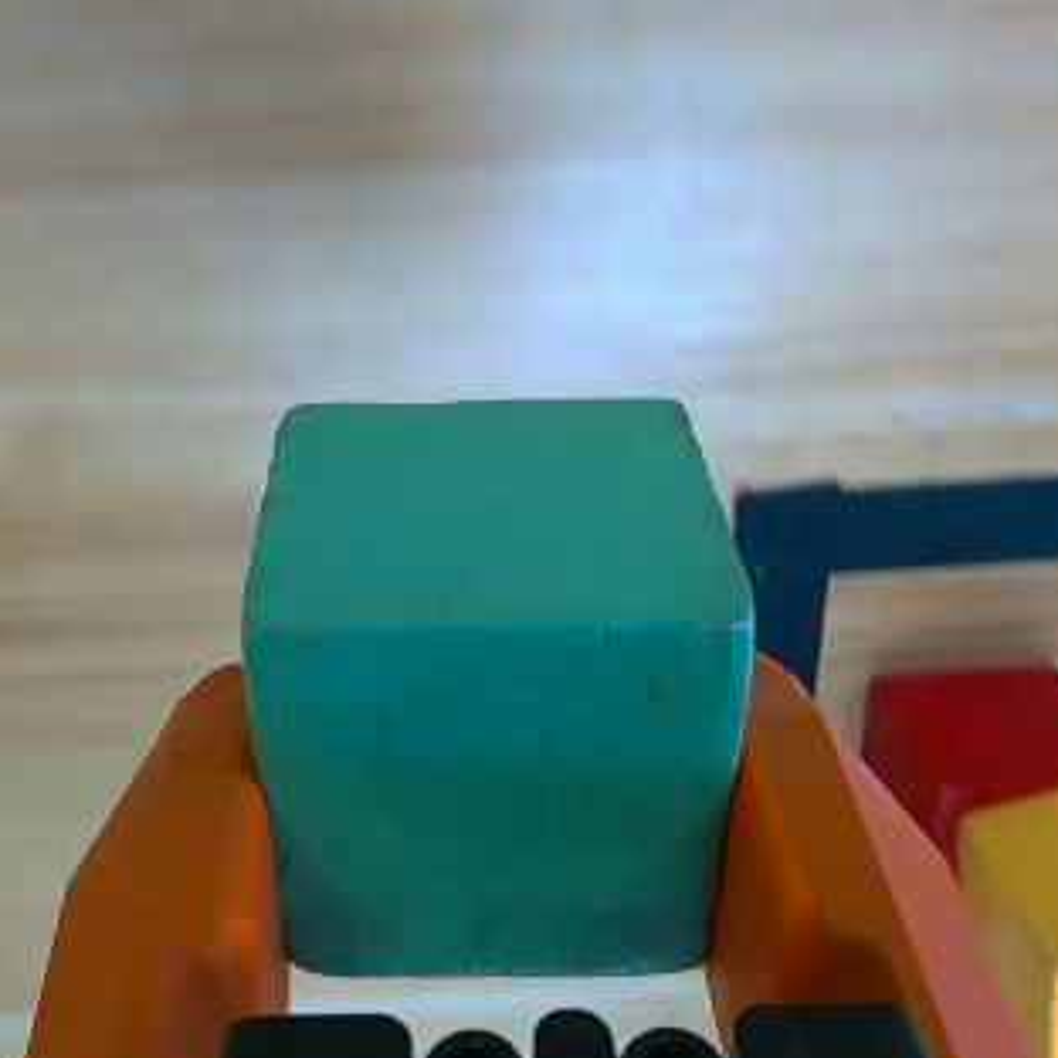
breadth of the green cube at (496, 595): 39 millimetres
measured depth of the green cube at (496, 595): 105 millimetres
